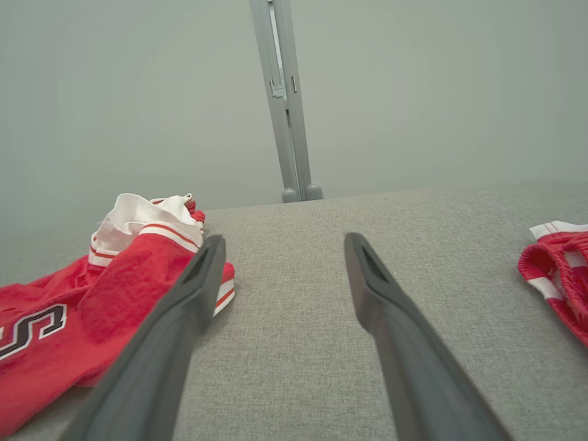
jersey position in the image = x=5, y=343
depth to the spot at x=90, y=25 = 538 millimetres
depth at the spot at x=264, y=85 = 590 millimetres
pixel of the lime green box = no lime green box visible
